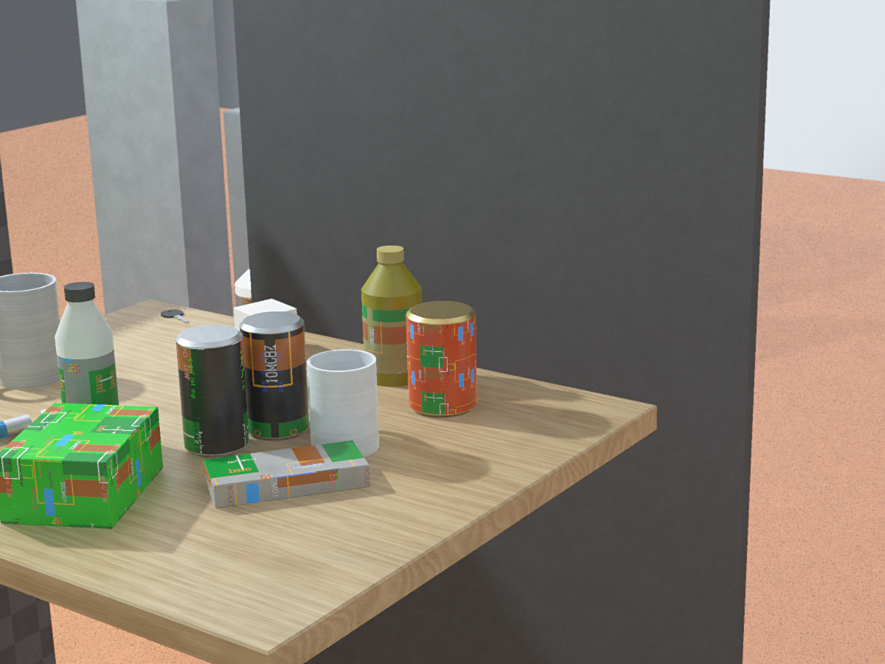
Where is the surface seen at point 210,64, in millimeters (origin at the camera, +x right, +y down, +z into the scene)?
(-559, -644, 3778)

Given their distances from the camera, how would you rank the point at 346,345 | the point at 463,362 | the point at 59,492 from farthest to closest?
1. the point at 346,345
2. the point at 463,362
3. the point at 59,492

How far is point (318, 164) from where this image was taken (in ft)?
7.084

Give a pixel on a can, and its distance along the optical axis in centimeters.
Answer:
(275, 375), 159.1 centimeters

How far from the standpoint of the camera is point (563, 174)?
6.345ft

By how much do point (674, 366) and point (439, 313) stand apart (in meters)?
0.392

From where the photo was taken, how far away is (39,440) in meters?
1.454

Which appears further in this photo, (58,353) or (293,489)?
(58,353)

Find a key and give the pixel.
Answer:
(174, 314)

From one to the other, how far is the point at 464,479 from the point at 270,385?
23.0 centimetres

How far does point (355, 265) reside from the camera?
7.118ft

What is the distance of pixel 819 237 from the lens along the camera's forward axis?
508.7 centimetres

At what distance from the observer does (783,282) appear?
15.138 feet

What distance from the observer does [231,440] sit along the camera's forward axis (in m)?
1.575

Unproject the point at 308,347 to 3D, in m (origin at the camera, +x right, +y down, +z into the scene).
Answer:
(-0.163, 0.018, 1.906)

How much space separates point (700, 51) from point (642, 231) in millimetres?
231

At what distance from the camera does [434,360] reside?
164.7 cm

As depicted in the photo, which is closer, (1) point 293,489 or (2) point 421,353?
(1) point 293,489

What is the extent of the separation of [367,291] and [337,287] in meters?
0.458
